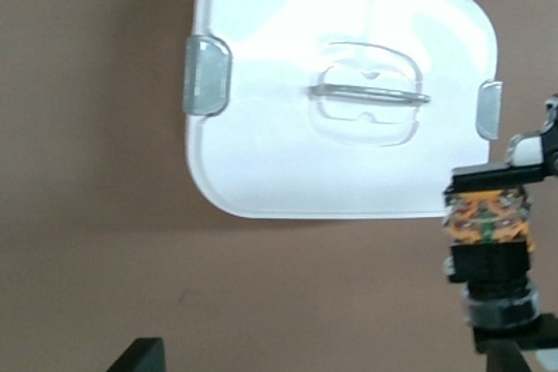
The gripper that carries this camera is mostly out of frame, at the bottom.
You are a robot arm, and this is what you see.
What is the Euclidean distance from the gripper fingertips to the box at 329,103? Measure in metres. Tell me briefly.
0.366 m away.
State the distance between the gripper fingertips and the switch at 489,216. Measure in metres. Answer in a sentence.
Distance is 0.091 m.
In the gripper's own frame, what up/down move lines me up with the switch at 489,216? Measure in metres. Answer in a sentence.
Move 0.037 m up.
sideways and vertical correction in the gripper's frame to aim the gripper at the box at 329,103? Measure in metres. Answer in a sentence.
Move the gripper 0.019 m left and 0.088 m up.
